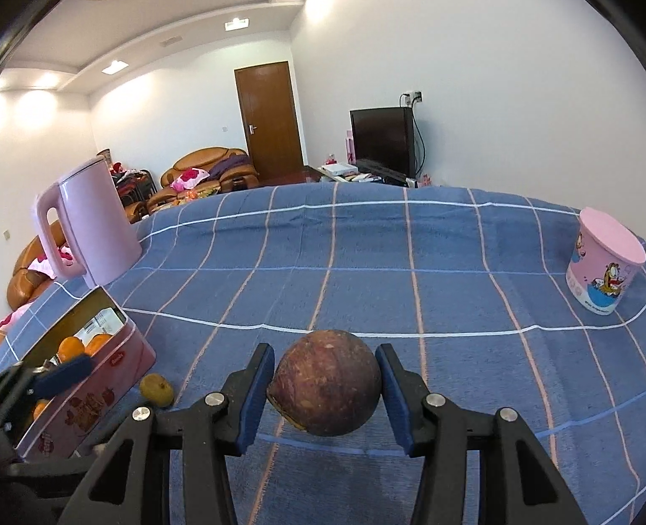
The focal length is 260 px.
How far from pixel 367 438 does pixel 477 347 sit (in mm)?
106

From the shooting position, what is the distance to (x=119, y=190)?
282.2 cm

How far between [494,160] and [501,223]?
0.993m

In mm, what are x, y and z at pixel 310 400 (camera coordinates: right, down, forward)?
(-4, 50, 84)

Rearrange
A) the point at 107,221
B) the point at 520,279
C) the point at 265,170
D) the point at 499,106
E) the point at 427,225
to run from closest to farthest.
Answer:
the point at 520,279 < the point at 427,225 < the point at 107,221 < the point at 499,106 < the point at 265,170

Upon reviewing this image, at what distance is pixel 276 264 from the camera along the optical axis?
11.54 inches

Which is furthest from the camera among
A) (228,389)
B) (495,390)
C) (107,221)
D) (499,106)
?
(499,106)

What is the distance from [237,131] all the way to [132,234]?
391.2cm

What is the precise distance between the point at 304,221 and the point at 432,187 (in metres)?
0.170

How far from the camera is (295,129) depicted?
152.42 inches

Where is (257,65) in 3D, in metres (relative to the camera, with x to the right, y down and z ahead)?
(-1.020, -3.179, 3.138)

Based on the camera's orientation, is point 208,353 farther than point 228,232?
No

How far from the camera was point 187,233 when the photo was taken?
1.212 feet

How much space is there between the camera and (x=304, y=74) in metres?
2.950

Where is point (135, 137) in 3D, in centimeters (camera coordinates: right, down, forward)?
(-298.9, -209.3, 296.8)

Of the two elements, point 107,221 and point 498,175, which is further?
point 498,175

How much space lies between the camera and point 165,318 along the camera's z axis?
237mm

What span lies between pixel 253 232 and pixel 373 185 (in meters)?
0.168

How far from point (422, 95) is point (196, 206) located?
1476 millimetres

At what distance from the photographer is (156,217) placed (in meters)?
0.416

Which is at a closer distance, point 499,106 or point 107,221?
point 107,221

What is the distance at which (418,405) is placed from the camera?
2.71 inches

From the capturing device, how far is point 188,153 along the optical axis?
135.25 inches
